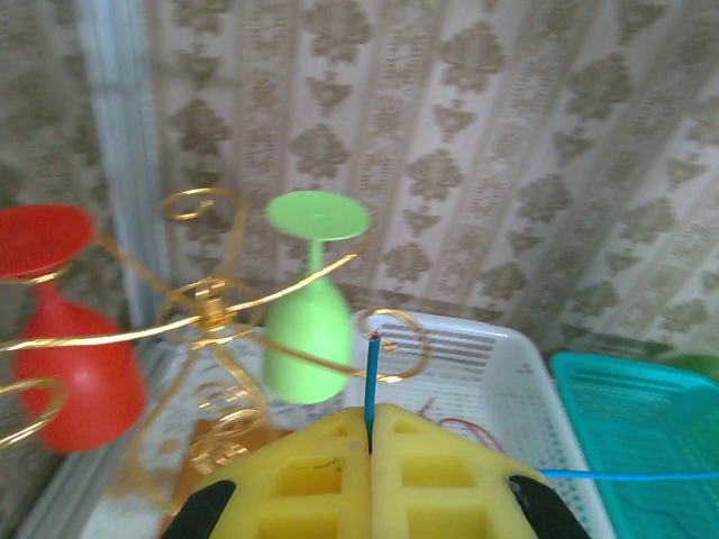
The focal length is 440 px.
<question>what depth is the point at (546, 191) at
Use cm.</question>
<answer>Somewhere near 53.5 centimeters.</answer>
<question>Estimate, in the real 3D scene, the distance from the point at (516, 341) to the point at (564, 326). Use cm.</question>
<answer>Around 10.9 centimeters.</answer>
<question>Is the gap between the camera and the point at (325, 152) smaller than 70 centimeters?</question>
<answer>Yes.</answer>
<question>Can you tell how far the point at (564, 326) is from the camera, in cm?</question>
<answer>I'd say 66.6 centimeters.</answer>
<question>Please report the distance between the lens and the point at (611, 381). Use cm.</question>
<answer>Somewhere near 62.4 centimeters.</answer>
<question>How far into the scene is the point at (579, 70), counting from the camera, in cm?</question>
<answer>It's 45.0 centimeters away.</answer>
